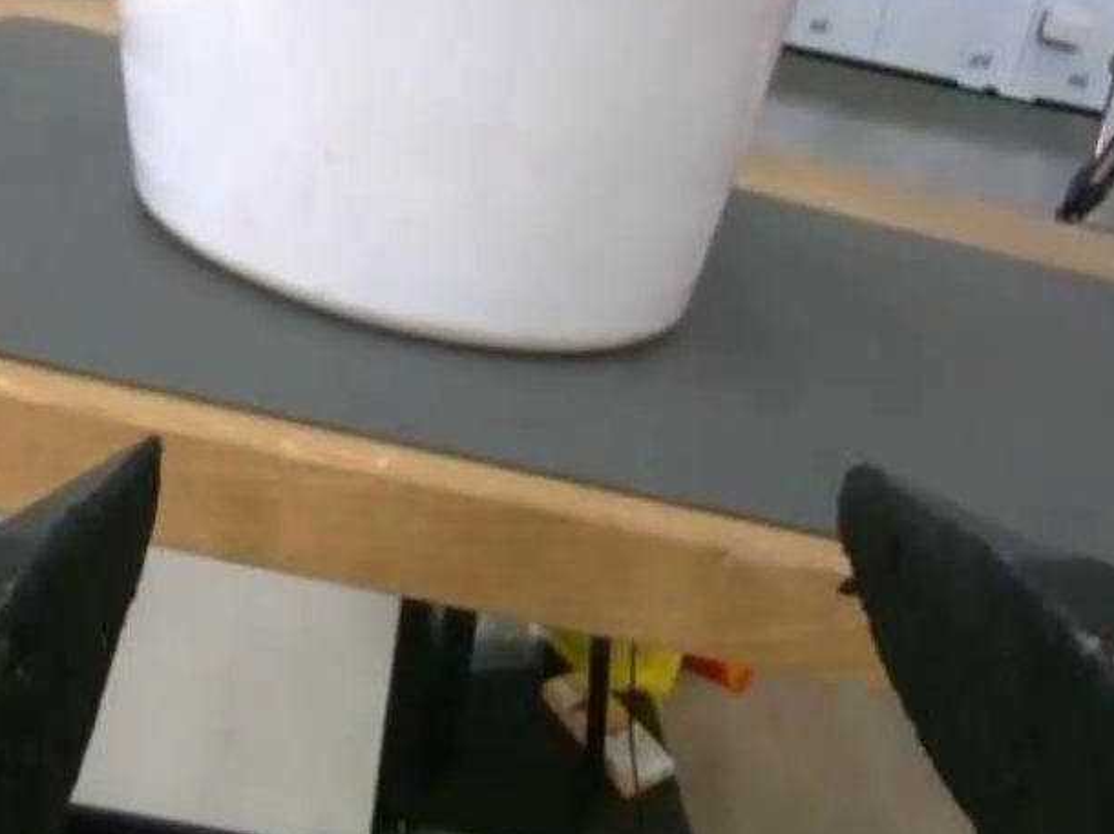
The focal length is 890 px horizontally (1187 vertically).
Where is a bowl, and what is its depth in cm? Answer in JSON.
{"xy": [430, 110], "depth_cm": 21.5}
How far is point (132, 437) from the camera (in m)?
0.193
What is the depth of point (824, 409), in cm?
26.9
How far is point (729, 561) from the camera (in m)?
0.195
